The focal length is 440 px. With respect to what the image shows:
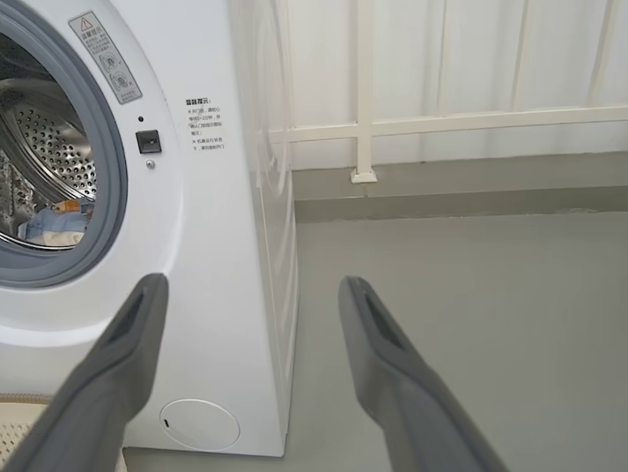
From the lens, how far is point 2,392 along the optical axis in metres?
0.537

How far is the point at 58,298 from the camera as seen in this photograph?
1.582 ft

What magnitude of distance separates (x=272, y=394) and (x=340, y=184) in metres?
0.782

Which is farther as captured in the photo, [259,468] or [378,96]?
[378,96]

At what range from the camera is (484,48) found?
1.150 m

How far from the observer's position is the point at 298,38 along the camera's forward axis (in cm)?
109.4

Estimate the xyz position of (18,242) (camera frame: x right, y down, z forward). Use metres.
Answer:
(-0.404, 0.010, 0.535)

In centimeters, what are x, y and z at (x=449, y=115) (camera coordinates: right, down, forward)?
(35.3, -31.9, 119.8)

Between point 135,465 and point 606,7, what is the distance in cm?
139.9

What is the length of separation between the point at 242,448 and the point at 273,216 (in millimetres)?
305

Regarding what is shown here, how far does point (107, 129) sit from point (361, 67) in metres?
0.829

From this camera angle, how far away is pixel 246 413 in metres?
0.532

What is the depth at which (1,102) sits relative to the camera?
645 mm

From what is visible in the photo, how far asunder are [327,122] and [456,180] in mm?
383

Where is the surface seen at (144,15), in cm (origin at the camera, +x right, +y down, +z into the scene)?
(-13.5, -17.8, 32.2)

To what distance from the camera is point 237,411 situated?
532mm

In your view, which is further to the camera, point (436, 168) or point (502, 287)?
point (436, 168)

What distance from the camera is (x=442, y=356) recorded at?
2.517ft

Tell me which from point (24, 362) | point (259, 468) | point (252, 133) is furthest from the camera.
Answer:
point (259, 468)

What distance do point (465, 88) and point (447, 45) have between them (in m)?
0.132

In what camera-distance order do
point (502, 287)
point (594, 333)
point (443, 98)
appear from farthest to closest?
point (443, 98) > point (502, 287) > point (594, 333)

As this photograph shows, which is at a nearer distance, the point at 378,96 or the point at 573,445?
the point at 573,445

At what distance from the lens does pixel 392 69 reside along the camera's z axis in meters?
1.169
